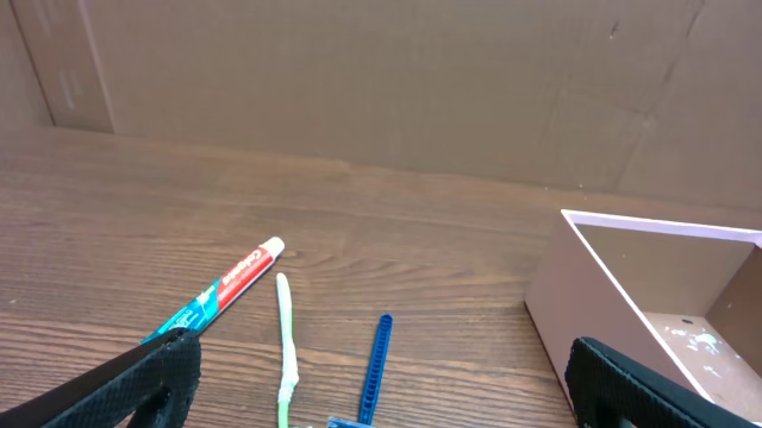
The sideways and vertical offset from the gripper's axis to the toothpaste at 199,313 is 14.1 centimeters to the left and 12.7 centimeters down.
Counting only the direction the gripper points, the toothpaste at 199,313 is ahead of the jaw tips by 16.3 centimeters.
